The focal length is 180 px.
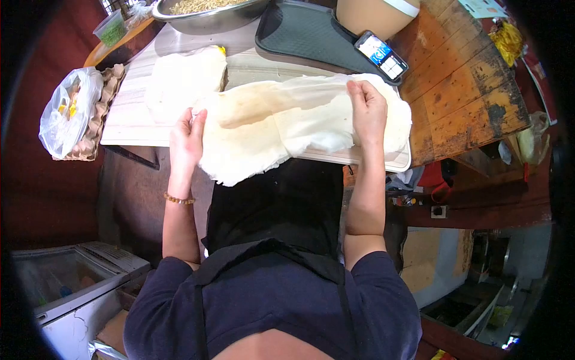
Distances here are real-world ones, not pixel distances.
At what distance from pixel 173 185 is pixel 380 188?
1.178 ft

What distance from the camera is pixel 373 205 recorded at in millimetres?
313

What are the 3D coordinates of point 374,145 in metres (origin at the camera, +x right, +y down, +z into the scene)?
(0.143, -0.054, 0.263)

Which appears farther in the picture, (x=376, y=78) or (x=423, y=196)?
(x=423, y=196)

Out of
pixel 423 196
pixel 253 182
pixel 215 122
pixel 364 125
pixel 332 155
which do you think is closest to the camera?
pixel 364 125

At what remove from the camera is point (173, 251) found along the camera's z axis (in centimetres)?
28.9

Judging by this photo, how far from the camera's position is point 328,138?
26.3 centimetres

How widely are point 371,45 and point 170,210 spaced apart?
2.098ft

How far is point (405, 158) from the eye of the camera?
39.7 cm

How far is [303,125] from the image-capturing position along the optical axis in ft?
0.907

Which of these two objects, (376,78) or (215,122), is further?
(376,78)

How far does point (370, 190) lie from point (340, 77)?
203mm

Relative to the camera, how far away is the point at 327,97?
11.61 inches

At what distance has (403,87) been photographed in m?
0.421

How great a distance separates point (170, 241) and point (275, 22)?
0.631 metres

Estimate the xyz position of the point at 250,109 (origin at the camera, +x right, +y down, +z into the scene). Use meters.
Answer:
(-0.059, -0.127, 0.312)

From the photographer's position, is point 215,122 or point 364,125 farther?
point 215,122

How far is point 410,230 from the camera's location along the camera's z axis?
1100 millimetres

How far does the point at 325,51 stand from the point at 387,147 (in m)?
0.304

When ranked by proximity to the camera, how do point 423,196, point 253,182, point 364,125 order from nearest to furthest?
1. point 364,125
2. point 253,182
3. point 423,196

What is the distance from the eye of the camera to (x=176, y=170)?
260mm

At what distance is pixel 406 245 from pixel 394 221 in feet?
0.782

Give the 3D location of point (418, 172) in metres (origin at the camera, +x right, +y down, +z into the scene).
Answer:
(0.593, -0.031, 0.649)
